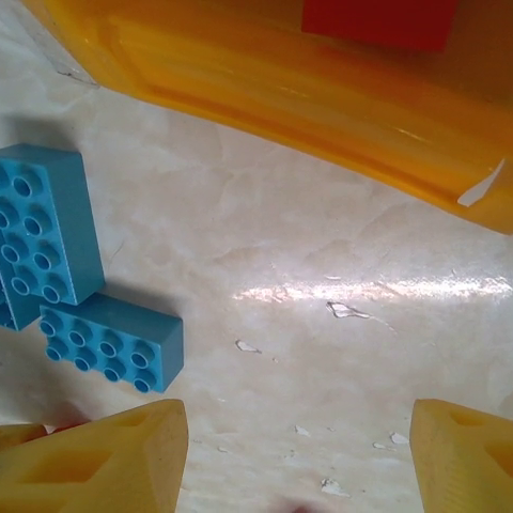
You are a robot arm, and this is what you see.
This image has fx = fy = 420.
Suppose the picture is shown in a mirror. Does the blue lego located at column 35, row 184 then appear on the right?
yes
Taking rightward in the camera view as positive, is the sideways position of the blue lego located at column 35, row 184 minus that of the gripper negative or positive?
negative
